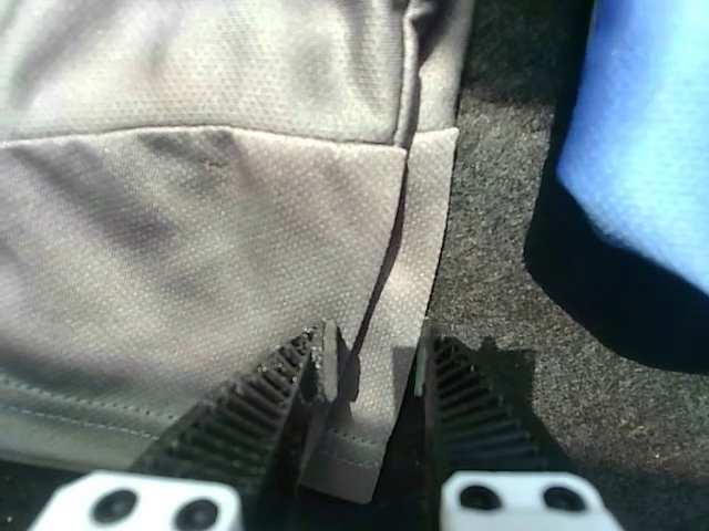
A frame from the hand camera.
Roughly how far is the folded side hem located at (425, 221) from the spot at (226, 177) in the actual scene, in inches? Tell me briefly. 2.0 inches or so.
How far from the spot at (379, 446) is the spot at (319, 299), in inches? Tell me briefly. My estimate is 1.8 inches.
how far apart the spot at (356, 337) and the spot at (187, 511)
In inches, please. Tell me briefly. ~2.5 inches
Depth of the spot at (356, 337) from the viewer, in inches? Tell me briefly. About 5.1 inches.
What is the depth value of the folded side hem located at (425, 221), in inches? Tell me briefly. The folded side hem located at (425, 221) sits about 5.0 inches away.
